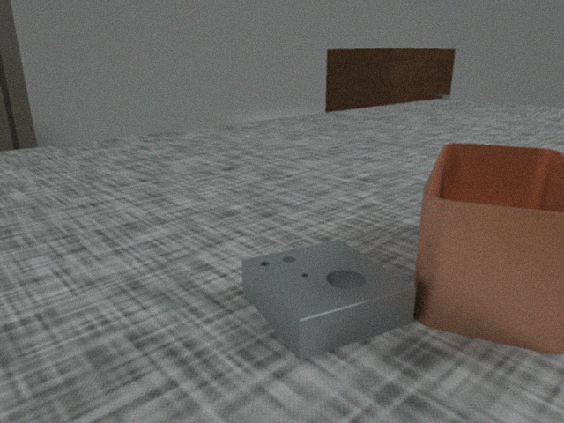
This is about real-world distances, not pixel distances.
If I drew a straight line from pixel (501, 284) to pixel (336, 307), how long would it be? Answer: 8 cm
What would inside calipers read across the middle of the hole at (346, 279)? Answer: 2 cm
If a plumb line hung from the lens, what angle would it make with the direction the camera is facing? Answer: 71 deg
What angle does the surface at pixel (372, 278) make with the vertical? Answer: 90 deg
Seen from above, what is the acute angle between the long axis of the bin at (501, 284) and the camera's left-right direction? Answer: 67 deg
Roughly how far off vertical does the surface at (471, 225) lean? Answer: 0 deg
